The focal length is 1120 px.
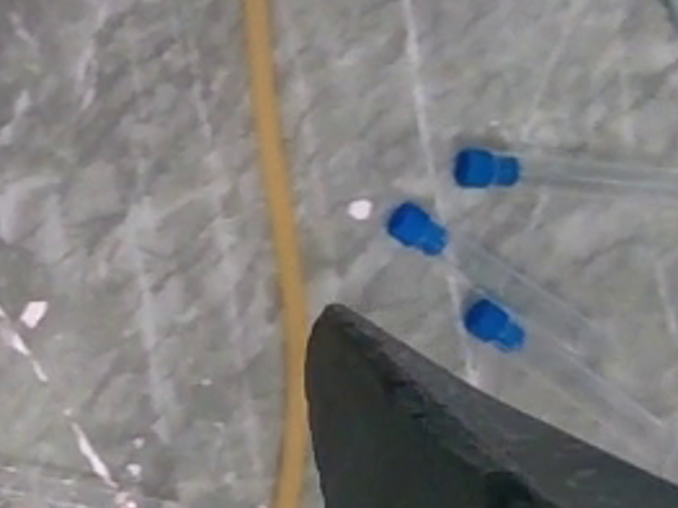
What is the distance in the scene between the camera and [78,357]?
0.346m

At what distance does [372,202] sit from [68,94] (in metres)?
0.107

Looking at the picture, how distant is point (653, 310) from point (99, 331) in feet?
0.636

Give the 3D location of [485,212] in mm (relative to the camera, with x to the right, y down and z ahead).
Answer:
(46, -14, 395)

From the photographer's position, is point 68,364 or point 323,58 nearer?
point 68,364

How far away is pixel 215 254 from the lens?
0.360m

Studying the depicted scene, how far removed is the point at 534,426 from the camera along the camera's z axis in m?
0.110

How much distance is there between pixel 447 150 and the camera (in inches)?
15.28

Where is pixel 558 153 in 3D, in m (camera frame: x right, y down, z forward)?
(0.071, -0.035, 0.404)

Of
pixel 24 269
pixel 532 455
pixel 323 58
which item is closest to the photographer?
pixel 532 455

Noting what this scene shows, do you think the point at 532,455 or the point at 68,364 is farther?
the point at 68,364

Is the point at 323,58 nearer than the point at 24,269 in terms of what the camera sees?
No

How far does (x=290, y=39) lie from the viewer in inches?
14.36

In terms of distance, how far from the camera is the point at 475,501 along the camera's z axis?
9.5 cm

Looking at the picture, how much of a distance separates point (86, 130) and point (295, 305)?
3.44 inches

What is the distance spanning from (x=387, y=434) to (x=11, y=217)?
0.794 ft

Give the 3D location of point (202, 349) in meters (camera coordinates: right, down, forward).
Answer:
(-0.045, 0.031, 0.361)

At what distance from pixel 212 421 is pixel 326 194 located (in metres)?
0.082

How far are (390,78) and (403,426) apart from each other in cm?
27.6

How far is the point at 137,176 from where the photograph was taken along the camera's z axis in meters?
0.349

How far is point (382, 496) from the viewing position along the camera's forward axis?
0.120 m

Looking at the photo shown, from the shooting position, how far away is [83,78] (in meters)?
0.340

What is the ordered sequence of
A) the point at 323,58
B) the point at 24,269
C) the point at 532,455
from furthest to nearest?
1. the point at 323,58
2. the point at 24,269
3. the point at 532,455
